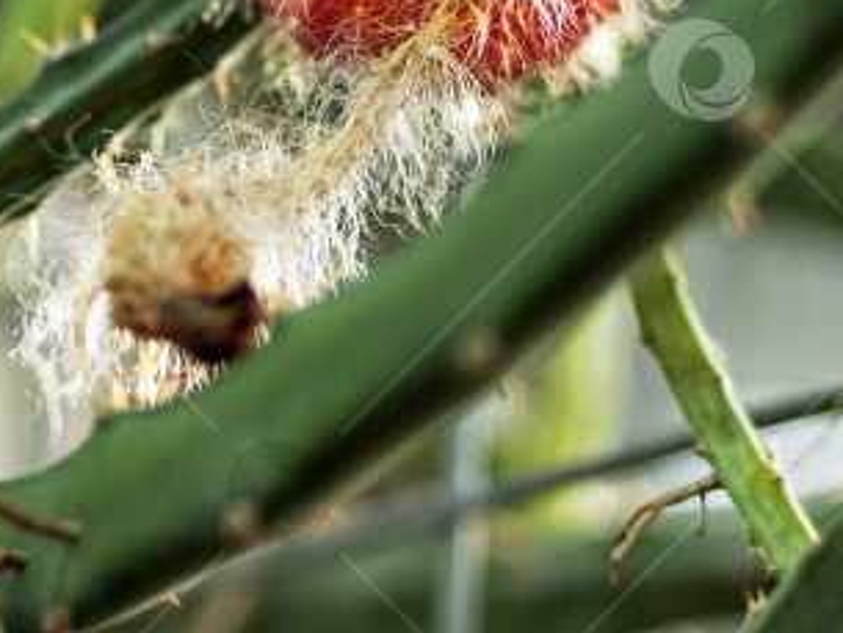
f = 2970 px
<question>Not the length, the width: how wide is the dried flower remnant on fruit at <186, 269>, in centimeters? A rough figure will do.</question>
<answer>About 1 cm across.</answer>
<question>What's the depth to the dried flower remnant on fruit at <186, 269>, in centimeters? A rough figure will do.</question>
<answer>Close to 22 cm.</answer>
